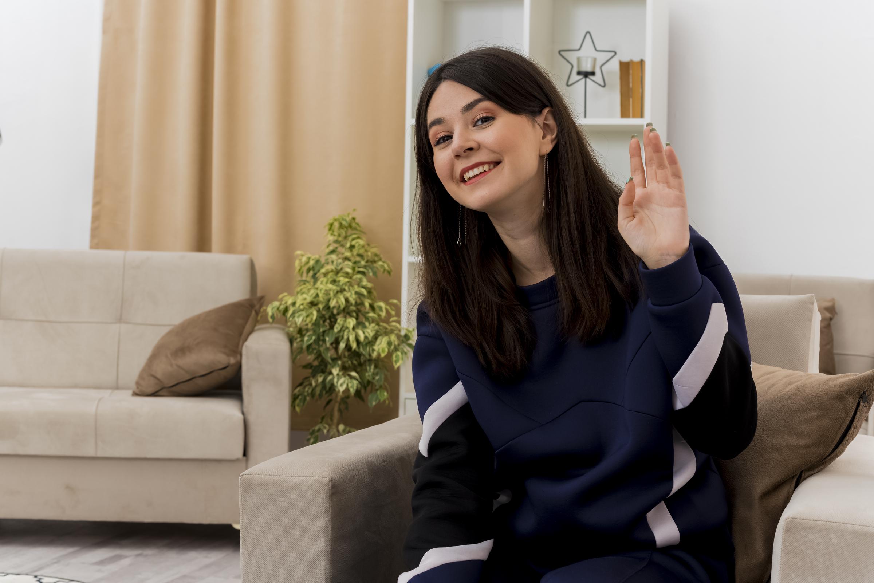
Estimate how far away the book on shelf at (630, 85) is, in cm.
305.1
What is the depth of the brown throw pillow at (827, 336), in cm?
264.8
